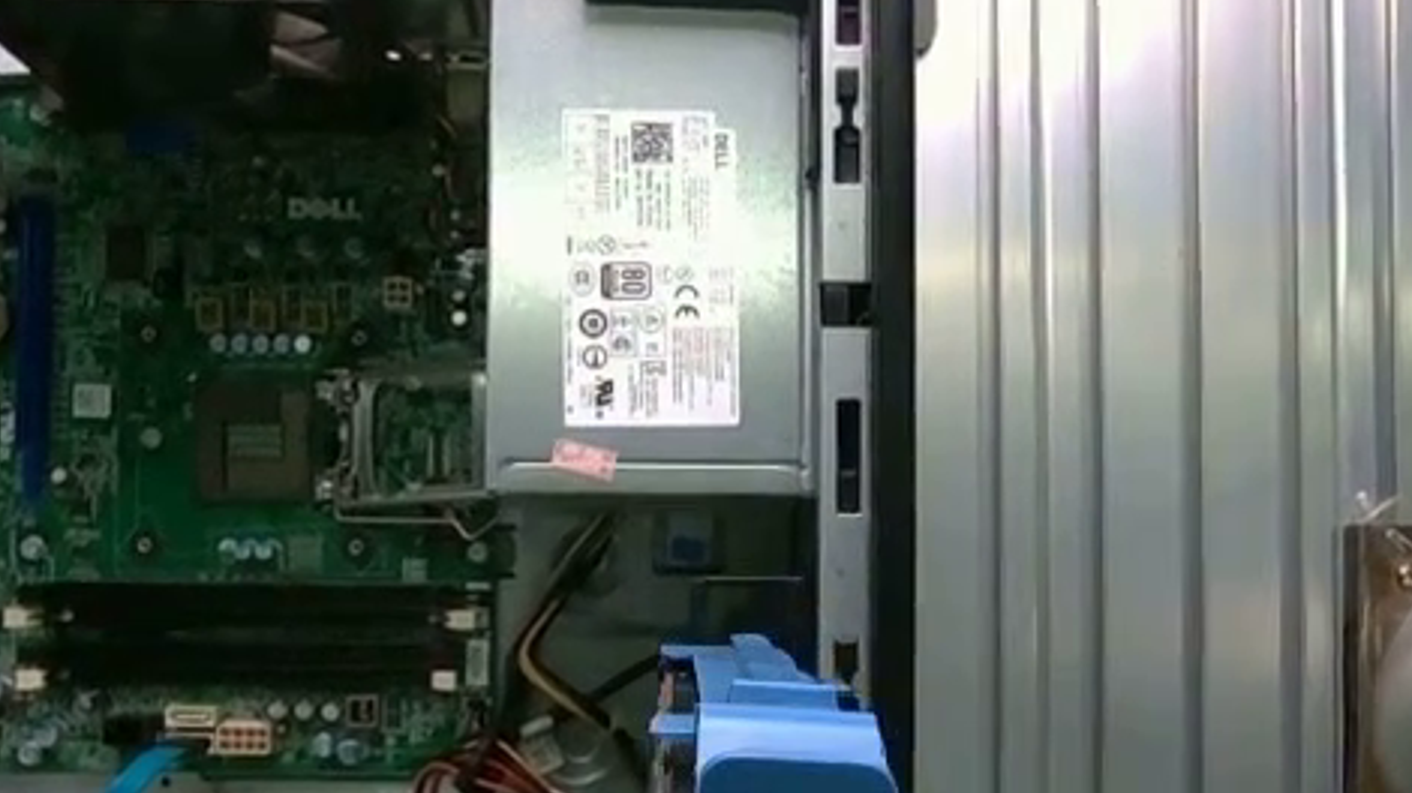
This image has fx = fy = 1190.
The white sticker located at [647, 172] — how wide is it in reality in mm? Approximately 42 mm
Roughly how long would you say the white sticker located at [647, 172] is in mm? Approximately 77 mm
